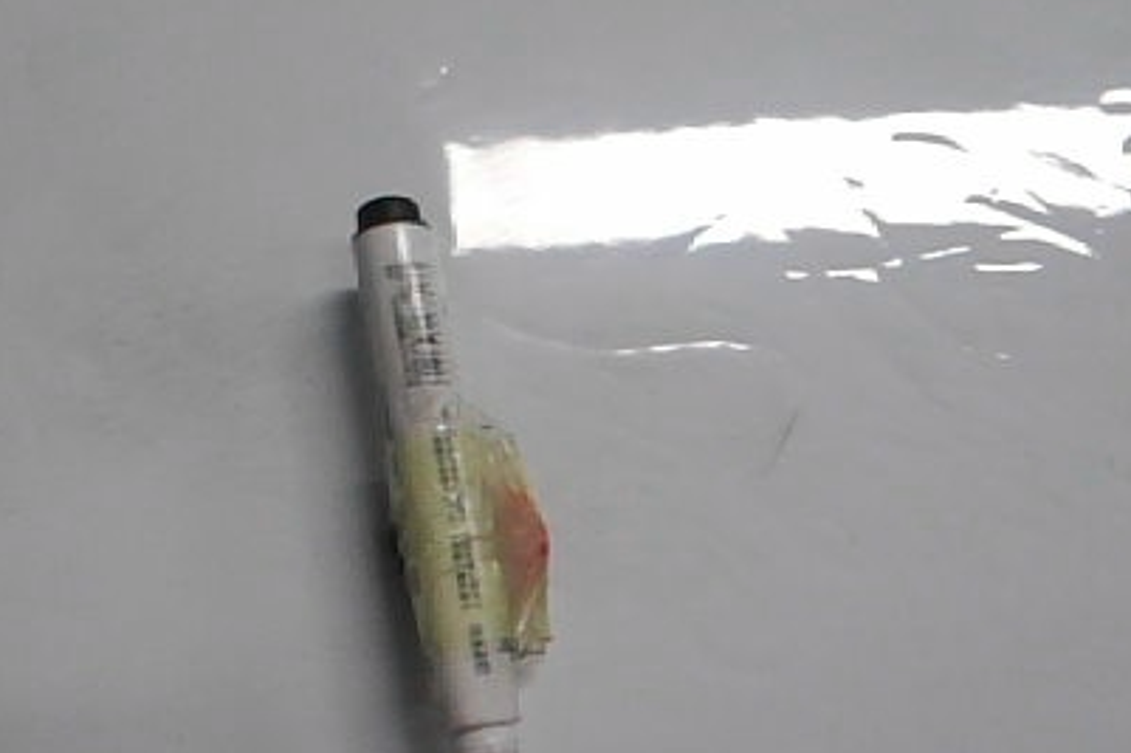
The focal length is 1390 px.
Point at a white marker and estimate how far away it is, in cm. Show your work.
Pixel: (461, 497)
Endpoints: (391, 198), (518, 736)
Apparent size = sqrt((518 - 391)**2 + (736 - 198)**2) = 553 px
Physical size ~ 10.6 cm
Depth = focal length * physical size / apparent size = 1390 * 10.6 / 553 = 26.6 cm
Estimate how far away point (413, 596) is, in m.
0.26
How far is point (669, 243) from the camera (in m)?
0.30
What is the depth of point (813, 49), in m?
0.32
